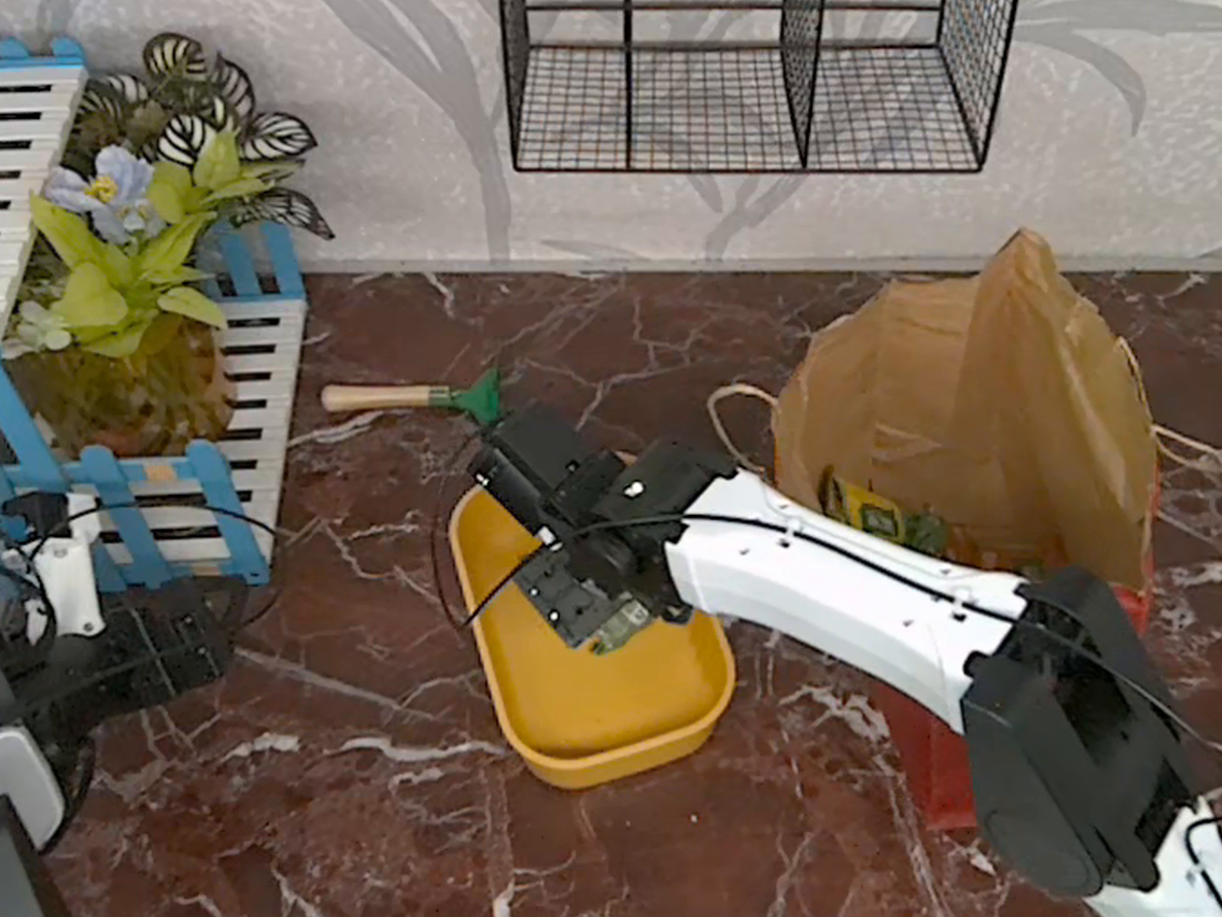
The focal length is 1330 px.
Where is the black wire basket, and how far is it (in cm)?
(650, 15), 107.5 cm
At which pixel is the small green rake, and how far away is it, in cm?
(486, 401), 116.1 cm
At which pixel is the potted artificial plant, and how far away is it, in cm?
(130, 343), 92.3 cm
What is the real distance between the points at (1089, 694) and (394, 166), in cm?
79.4
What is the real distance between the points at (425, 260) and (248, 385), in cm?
22.3
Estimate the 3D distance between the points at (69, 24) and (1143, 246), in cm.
97.4
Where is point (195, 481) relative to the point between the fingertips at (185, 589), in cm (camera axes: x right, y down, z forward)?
0.0, -7.2, 2.1
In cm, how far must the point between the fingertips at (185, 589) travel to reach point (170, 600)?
9.3
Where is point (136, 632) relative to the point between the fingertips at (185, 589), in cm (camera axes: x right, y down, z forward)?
1.0, 0.9, -10.9
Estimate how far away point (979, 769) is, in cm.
58.2
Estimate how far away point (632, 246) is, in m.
1.251
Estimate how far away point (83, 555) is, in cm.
81.8
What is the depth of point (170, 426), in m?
1.071
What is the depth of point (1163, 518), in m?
1.063
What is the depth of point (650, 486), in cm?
70.6
